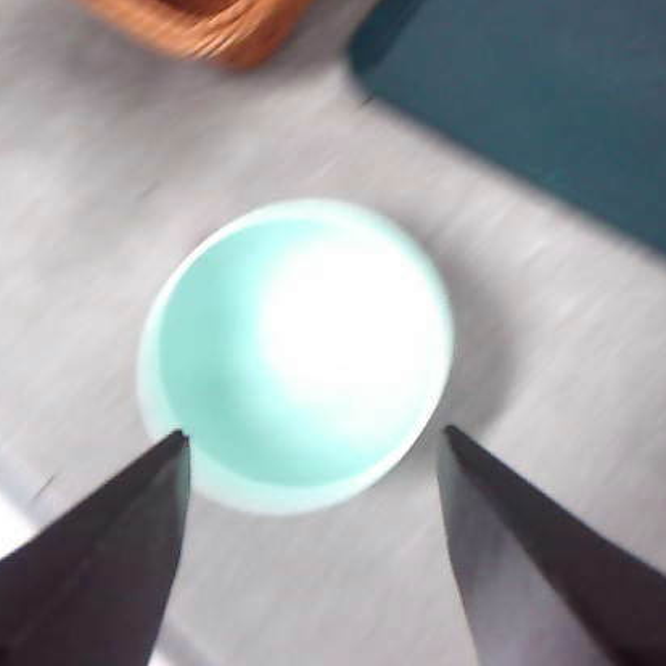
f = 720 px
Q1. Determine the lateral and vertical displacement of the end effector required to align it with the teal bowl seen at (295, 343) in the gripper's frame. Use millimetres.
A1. Left: 8mm, down: 79mm.

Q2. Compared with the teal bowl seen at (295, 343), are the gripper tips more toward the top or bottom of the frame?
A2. Bottom.

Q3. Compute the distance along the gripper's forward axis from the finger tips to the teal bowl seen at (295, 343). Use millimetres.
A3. Approx. 201mm.

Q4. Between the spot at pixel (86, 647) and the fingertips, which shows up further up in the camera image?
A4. The fingertips.

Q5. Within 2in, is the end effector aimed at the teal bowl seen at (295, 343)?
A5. No

